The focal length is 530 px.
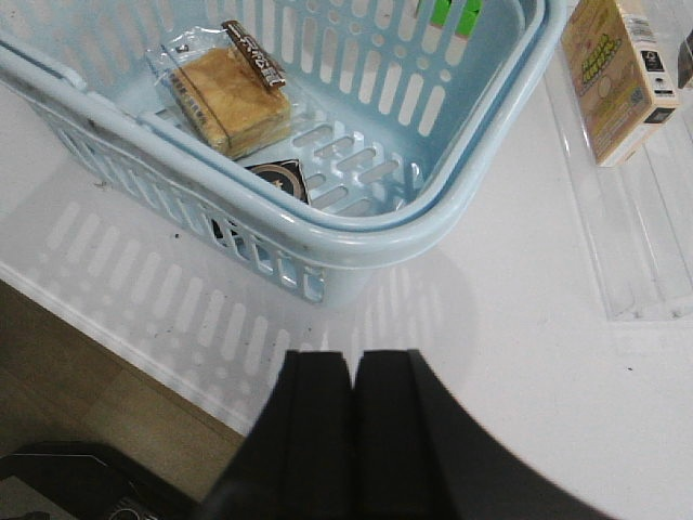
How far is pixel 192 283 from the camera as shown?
398mm

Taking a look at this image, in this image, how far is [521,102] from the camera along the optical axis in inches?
10.37

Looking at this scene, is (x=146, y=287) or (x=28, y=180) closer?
(x=146, y=287)

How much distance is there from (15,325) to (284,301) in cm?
97.2

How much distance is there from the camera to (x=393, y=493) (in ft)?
0.245

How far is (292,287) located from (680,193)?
0.356m

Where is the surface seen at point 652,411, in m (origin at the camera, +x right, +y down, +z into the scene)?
(0.224, 0.118, 0.389)

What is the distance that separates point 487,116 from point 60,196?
332 millimetres

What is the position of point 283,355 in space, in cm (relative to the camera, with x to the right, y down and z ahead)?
(-4.3, 7.8, 38.2)

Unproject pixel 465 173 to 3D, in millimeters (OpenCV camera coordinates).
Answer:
(54, -32, 236)

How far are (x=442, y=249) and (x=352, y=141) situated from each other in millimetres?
121

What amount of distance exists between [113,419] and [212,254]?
32.21 inches

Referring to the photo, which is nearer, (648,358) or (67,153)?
(648,358)

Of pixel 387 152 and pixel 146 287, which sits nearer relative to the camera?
pixel 146 287

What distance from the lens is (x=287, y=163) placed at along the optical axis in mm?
410

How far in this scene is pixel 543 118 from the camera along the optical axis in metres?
0.499

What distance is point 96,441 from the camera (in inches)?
41.15

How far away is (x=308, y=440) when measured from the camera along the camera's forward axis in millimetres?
85

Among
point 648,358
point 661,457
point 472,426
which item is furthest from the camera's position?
point 648,358

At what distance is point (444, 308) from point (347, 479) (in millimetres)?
342

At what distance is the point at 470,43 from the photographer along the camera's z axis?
1.151 feet

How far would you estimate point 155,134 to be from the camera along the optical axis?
23.3cm

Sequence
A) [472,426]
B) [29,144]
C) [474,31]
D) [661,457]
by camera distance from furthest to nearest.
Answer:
[29,144], [661,457], [474,31], [472,426]
